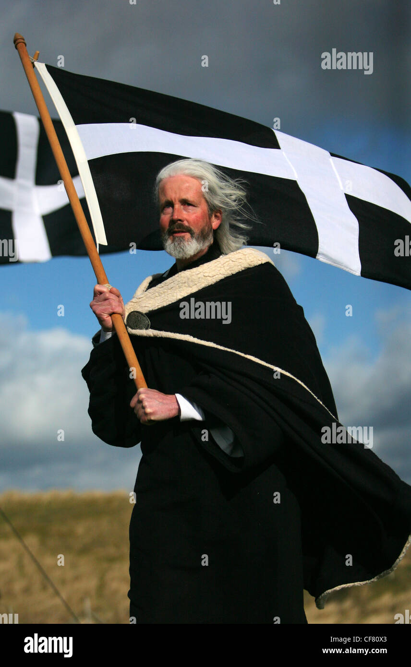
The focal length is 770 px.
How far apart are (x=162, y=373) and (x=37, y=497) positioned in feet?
22.4

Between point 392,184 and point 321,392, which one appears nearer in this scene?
point 321,392

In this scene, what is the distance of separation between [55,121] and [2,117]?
335 mm

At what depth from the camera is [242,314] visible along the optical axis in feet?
11.7

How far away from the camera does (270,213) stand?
470cm

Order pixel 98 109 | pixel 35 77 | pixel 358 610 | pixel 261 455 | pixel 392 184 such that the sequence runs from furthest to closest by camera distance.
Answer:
pixel 358 610 → pixel 392 184 → pixel 98 109 → pixel 35 77 → pixel 261 455

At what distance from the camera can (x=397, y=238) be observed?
5.14 m

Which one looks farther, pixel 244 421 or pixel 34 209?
pixel 34 209

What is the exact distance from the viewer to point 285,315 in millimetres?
3654

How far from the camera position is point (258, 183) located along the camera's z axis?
189 inches

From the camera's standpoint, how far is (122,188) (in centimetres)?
450

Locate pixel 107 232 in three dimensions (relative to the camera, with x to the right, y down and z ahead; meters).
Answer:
(-0.55, -0.57, 4.33)

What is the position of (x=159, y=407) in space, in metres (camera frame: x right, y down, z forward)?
(-0.19, 0.30, 3.16)

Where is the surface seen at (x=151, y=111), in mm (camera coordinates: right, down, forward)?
(-346, -1411, 4891)

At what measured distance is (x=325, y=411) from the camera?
346 centimetres

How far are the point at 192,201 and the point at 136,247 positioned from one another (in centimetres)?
72

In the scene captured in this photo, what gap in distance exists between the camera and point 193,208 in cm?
381

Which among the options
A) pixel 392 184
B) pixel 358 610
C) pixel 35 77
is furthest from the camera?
pixel 358 610

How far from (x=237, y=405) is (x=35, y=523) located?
6.81 meters

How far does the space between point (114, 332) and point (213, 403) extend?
64 centimetres

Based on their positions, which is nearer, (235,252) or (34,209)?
(235,252)

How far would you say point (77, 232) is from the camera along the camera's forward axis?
4.48 meters

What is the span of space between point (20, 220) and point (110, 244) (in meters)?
0.58
